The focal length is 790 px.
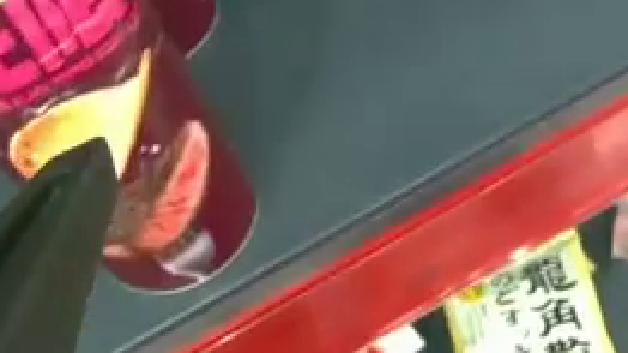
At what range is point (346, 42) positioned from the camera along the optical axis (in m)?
0.346

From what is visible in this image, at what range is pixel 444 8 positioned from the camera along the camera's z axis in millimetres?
341

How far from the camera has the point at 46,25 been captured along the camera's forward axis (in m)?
0.196

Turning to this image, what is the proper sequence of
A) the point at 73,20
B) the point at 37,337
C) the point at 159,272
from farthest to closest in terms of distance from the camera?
the point at 159,272 → the point at 73,20 → the point at 37,337

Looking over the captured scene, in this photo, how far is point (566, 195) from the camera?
0.300 m

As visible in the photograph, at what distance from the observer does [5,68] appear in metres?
0.199

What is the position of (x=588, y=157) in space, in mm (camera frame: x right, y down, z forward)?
(105, -7, 296)

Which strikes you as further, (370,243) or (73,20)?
(370,243)

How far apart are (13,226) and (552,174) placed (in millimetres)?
230

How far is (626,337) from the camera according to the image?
655 millimetres

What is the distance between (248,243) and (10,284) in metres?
0.204

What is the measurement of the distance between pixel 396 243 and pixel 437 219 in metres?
0.018

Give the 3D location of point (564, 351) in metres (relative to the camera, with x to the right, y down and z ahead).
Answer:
(0.208, 0.146, 0.636)

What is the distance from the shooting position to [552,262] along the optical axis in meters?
0.685

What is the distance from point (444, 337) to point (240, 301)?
0.437 m

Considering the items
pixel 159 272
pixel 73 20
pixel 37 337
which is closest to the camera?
pixel 37 337

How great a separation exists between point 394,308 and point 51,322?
8.20 inches

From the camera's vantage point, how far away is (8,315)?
9.0 centimetres

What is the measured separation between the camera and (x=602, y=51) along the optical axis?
0.301m

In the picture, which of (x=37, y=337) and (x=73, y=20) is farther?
(x=73, y=20)

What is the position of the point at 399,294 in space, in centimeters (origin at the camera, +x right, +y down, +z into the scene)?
(3.3, 4.5, 29.6)

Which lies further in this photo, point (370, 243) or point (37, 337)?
point (370, 243)

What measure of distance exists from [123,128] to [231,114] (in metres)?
0.116
